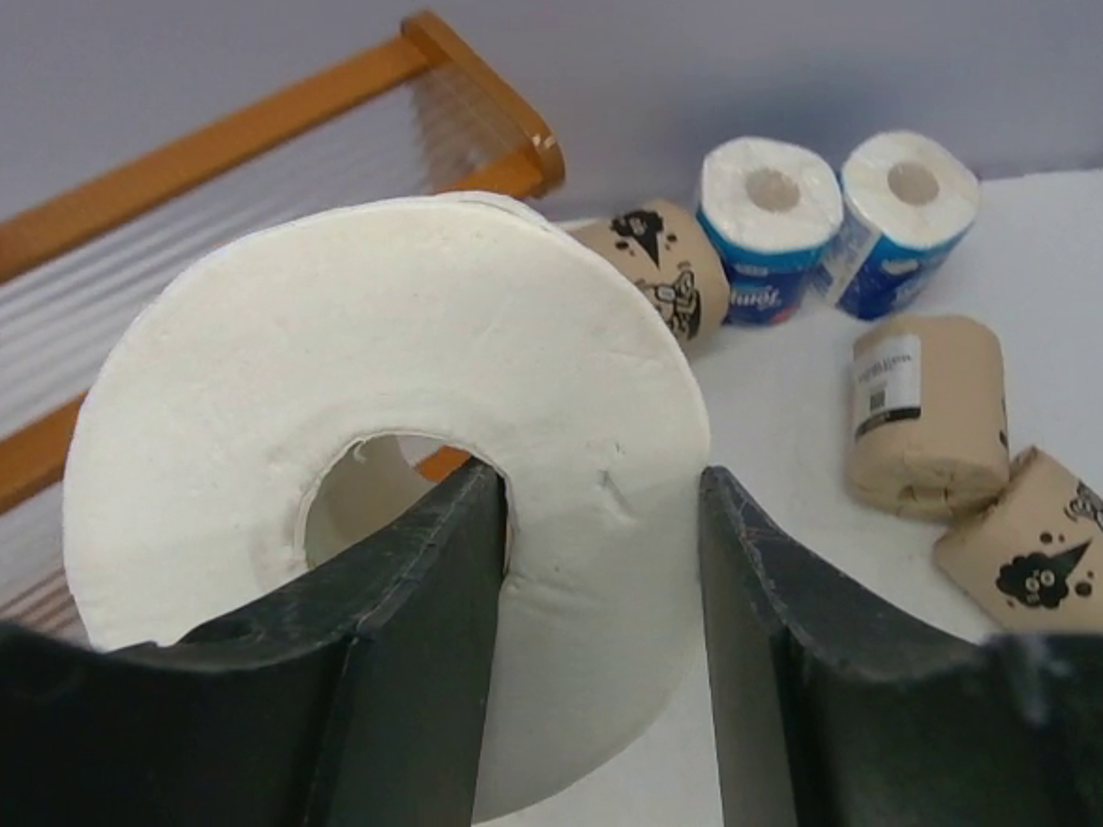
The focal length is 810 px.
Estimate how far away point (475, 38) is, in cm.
52.1
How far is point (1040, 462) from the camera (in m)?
0.526
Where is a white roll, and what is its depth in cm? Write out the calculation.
Position in the image: (912, 194)
Edge pixels: (835, 303), (940, 145)
Size in the image = √((940 - 835)² + (303 - 145)²) = 190 px
Actual size ≈ 14.3 cm
Depth = focal length × actual size / size in the image = 810 × 14.3 / 190 = 61.0 cm
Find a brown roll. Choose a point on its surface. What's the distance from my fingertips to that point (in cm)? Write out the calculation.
Where the fingertips would meet: pixel (601, 479), depth ≈ 14.9 cm
Brown roll: pixel (929, 452), depth ≈ 51.7 cm
Ahead = object depth - fingertip depth = 51.7 - 14.9 = 36.8 cm
Right of the fingertips ≈ 19.7 cm
Down from the fingertips ≈ 2.5 cm
Total distance = √(ahead² + right² + down²) = √(36.8² + 19.7² + 2.5²) = 41.8 cm
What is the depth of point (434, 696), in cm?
9.0
